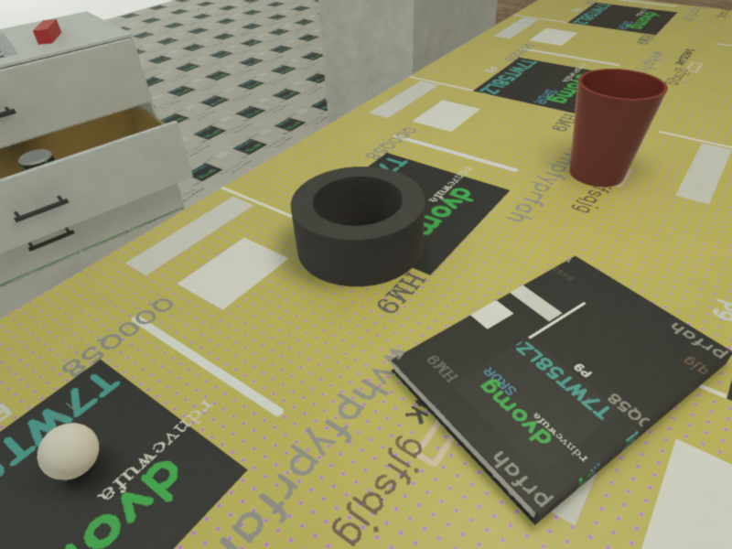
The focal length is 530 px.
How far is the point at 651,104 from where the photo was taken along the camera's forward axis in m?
0.470

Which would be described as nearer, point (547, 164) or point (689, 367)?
point (689, 367)

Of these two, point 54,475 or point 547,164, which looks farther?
point 547,164

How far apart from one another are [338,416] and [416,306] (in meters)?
0.114

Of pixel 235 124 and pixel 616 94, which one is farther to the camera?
pixel 235 124

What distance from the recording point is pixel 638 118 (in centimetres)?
47.7

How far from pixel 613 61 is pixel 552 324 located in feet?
1.983

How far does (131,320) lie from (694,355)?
40.6cm

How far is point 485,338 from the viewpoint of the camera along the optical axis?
36.9 cm

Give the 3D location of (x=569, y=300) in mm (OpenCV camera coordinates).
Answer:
(152, 20, 395)

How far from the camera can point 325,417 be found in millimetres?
338

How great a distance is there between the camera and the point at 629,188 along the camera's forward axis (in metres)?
0.531

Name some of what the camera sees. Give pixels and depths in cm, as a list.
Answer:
- ball (68,451): 29.5 cm
- cup (611,123): 48.3 cm
- book (557,380): 34.0 cm

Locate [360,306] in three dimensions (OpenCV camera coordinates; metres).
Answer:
(-0.005, 0.025, 0.414)

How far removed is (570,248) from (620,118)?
0.428 feet

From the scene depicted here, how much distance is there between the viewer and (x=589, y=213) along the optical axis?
500 mm

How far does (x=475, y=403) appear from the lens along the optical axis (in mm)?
329

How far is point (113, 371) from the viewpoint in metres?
0.373
